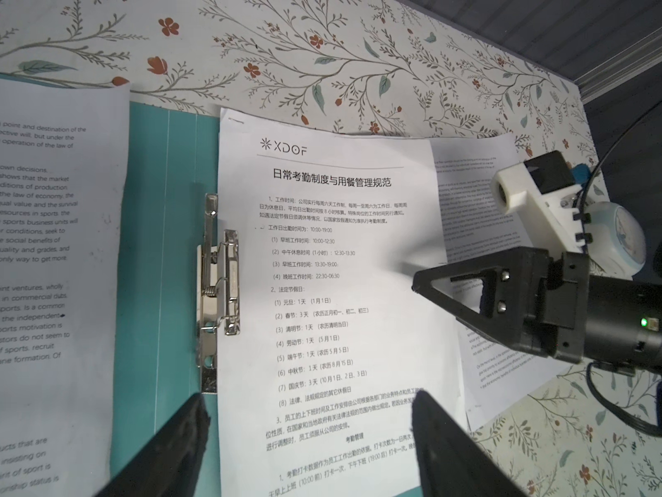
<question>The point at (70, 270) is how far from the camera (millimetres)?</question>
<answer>approx. 165 millimetres</answer>
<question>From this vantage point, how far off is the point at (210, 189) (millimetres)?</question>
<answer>approx. 217 millimetres</answer>
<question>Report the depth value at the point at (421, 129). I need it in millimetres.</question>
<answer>approx. 350 millimetres</answer>
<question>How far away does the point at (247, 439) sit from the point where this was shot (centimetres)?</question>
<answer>approx. 19.1 centimetres</answer>
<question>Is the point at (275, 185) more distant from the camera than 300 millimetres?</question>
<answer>no</answer>
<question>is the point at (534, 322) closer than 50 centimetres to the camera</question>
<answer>yes</answer>
